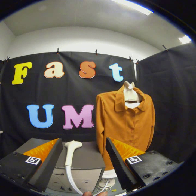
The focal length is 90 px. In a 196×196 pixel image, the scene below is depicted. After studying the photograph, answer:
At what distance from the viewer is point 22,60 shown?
0.706 meters

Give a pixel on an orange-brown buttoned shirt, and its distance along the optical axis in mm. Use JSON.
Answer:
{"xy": [125, 122], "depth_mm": 493}

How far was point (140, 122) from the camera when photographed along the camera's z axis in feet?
1.682

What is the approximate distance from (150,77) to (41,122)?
57.80 inches

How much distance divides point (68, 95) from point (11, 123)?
2.696ft

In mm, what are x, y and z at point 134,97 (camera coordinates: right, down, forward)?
(233, -3, 534)

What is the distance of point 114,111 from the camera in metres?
0.487

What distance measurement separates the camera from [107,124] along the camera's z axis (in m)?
0.465

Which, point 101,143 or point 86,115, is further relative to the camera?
point 86,115

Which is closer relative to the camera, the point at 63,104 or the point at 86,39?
the point at 63,104

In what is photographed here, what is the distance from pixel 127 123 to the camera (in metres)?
0.494

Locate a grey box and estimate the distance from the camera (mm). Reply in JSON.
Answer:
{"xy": [83, 159], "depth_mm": 359}

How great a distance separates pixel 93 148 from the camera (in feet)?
1.596

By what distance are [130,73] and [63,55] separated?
3.162 feet

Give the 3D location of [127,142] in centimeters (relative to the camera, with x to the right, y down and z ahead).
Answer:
(20.3, 32.1, 48.2)

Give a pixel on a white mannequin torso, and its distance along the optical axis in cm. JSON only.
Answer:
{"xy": [130, 95], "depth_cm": 53.2}

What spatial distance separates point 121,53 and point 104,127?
4.463ft

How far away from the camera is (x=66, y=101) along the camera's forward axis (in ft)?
2.976

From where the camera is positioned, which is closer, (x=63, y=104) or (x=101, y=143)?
(x=101, y=143)

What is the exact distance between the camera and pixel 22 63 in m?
0.705
